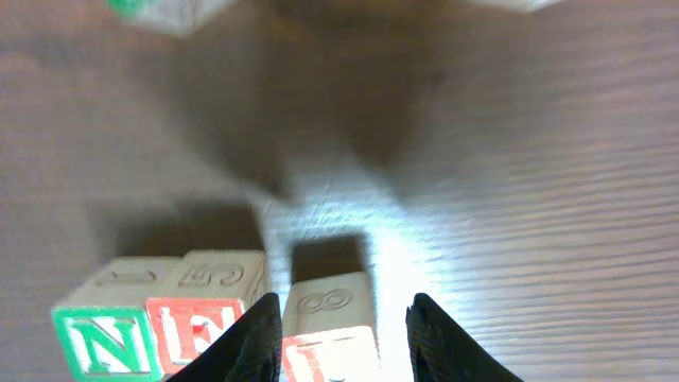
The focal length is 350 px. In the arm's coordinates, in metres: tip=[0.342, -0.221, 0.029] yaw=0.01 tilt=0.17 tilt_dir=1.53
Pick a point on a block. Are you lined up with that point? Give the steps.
Block: at (329, 316)
Going straight down, the gripper lands at: (338, 254)
Error right in the picture ≈ -0.003 m
Error up in the picture ≈ -0.010 m
Picture right, in the arm's axes = (cos(yaw), sin(yaw)) = (cos(0.01), sin(0.01)) = (1.000, 0.010)
Picture up, in the arm's axes = (-sin(yaw), cos(yaw)) = (-0.010, 1.000)
Move = error right × picture right + error up × picture up = -0.003 × (1.000, 0.010) + (-0.010) × (-0.010, 1.000) = (-0.003, -0.010) m
Goal = tip + move = (0.342, -0.221) + (-0.003, -0.010) = (0.339, -0.231) m
Length of the move = √((-0.003)² + (-0.010)²) = 0.010 m
Lined up (within 0.02 m)? 0.010 < 0.02, so yes
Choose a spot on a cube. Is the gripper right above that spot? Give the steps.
Cube: at (218, 282)
Going straight down, the gripper lands at: (338, 254)
Error right in the picture ≈ -0.039 m
Error up in the picture ≈ -0.001 m
Picture right, in the arm's axes = (cos(yaw), sin(yaw)) = (cos(0.01), sin(0.01)) = (1.000, 0.010)
Picture up, in the arm's axes = (-sin(yaw), cos(yaw)) = (-0.010, 1.000)
Move = error right × picture right + error up × picture up = -0.039 × (1.000, 0.010) + (-0.001) × (-0.010, 1.000) = (-0.039, -0.001) m
Goal = tip + move = (0.342, -0.221) + (-0.039, -0.001) = (0.303, -0.222) m
Length of the move = √((-0.039)² + (-0.001)²) = 0.039 m
Lined up (within 0.02 m)? 0.039 ≥ 0.02, so no
